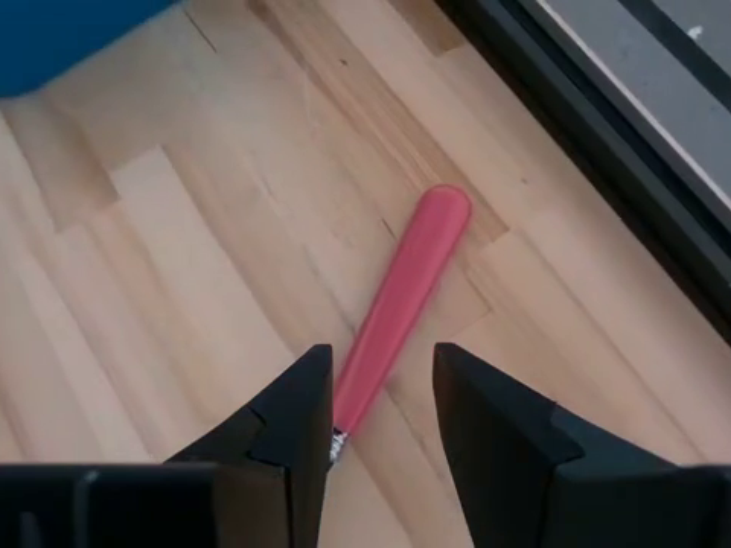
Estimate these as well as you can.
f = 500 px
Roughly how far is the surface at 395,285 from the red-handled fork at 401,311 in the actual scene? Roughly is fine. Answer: approximately 0.01 m
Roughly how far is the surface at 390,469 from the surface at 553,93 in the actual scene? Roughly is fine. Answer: approximately 0.15 m
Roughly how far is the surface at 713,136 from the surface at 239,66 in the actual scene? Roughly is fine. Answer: approximately 0.19 m
